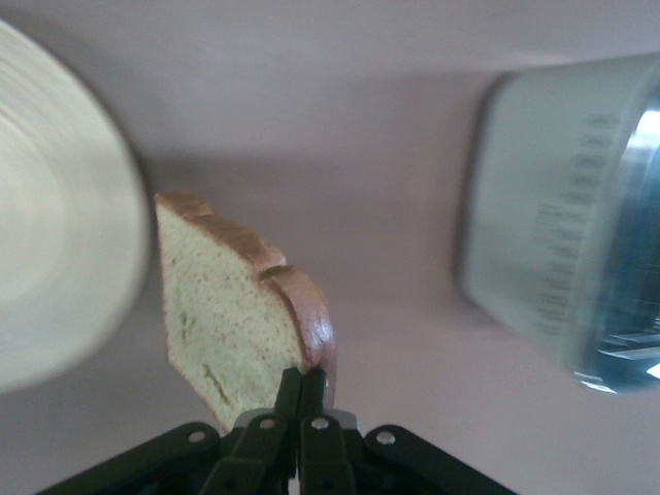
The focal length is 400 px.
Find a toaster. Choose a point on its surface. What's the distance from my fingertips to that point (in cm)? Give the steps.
Where the fingertips would meet: at (306, 394), depth ~ 16.4 cm
Toaster: at (562, 258), depth ~ 28.5 cm
Ahead = object depth - fingertip depth = 28.5 - 16.4 = 12.1 cm
Right of the fingertips ~ 17.6 cm
Down from the fingertips ~ -5.3 cm
Distance = sqrt(ahead**2 + right**2 + down**2) = sqrt(12.1**2 + 17.6**2 + (-5.3)**2) = 22.0 cm
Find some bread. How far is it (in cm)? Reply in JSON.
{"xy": [222, 315], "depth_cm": 18.2}
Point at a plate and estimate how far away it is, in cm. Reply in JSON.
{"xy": [52, 268], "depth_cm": 32.0}
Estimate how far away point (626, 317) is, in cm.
28.9
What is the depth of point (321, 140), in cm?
37.2
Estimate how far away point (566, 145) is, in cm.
27.8
